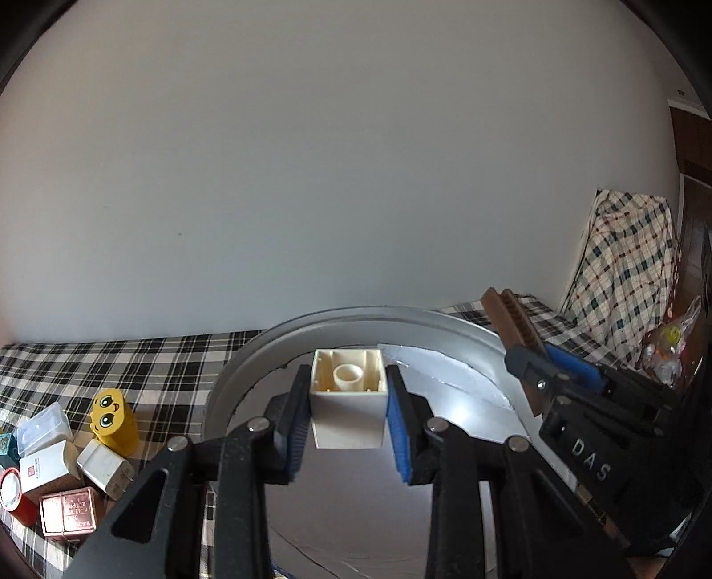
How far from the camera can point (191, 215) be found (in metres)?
0.272

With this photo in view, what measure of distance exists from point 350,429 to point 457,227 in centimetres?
35.9

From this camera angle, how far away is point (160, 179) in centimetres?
24.0

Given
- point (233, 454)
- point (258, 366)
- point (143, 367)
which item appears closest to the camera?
point (233, 454)

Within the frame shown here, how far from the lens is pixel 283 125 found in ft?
0.842

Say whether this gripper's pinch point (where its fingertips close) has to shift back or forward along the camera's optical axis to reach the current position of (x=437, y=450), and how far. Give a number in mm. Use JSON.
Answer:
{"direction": "back", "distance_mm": 61}

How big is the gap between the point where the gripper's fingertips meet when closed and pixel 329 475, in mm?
96

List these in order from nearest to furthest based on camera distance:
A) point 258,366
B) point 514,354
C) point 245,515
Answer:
point 245,515 → point 514,354 → point 258,366

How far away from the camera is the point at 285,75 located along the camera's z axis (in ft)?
0.743

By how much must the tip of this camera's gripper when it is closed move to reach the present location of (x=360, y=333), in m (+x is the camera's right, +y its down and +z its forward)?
(0.013, -0.003, 0.163)

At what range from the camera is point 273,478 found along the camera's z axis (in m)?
0.067

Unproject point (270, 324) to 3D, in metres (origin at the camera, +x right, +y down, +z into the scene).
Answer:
(-0.106, 0.027, 0.360)

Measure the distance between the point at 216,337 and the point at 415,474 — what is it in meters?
0.326

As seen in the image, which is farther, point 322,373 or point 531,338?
point 531,338

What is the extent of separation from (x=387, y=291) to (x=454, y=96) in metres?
0.310

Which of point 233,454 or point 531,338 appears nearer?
point 233,454

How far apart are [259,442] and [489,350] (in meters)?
0.244

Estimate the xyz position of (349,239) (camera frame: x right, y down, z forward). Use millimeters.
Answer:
(2, -83, 342)

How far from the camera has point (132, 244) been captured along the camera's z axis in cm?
26.0

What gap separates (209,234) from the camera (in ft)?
0.949

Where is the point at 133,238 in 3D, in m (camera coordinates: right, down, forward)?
(-0.270, -0.083, 0.257)

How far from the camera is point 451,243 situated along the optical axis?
0.388 m

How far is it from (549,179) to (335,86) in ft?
1.434

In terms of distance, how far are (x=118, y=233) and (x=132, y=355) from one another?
0.159 metres

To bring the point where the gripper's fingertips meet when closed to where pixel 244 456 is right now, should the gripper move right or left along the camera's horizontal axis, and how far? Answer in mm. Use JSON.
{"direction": "left", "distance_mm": 28}

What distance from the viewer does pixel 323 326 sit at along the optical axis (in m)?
0.272

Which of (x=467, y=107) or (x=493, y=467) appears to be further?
(x=467, y=107)
